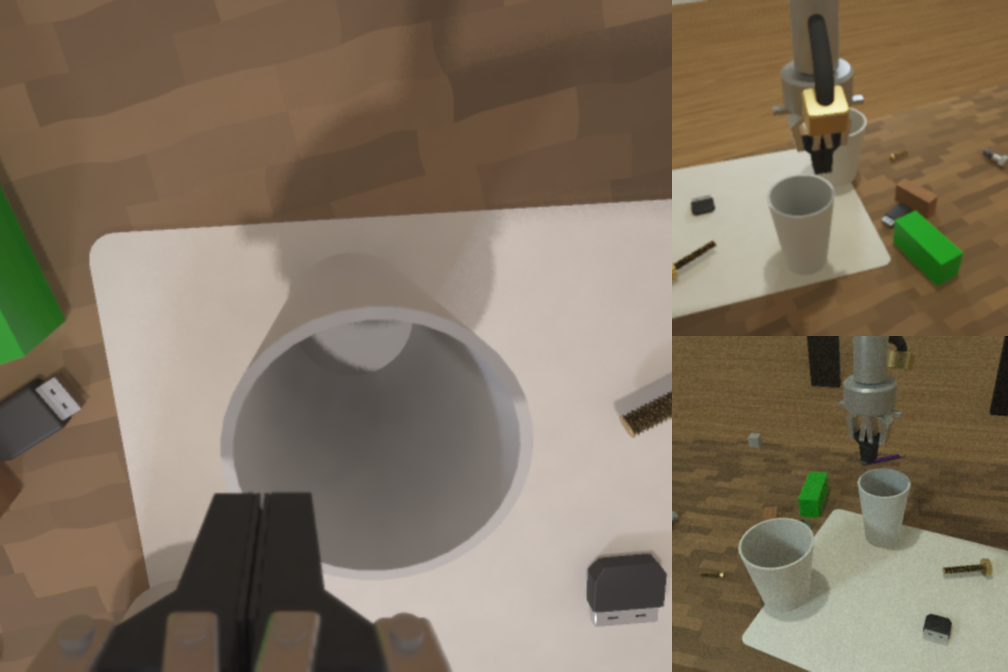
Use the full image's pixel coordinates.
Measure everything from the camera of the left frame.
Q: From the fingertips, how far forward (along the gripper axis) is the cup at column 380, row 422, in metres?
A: 0.10m
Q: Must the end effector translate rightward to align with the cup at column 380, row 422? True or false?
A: true
